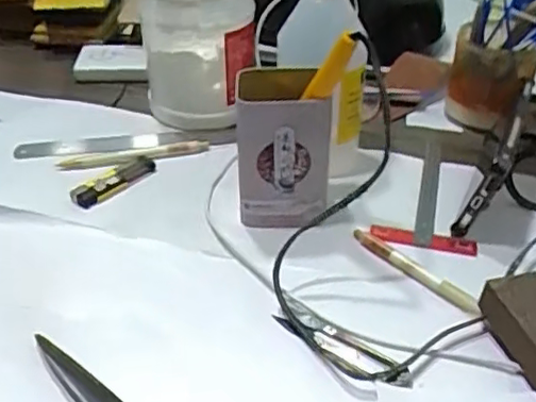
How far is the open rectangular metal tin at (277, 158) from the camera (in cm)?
55.1
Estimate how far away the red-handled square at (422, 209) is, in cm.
60.0
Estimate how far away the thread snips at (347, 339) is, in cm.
44.8
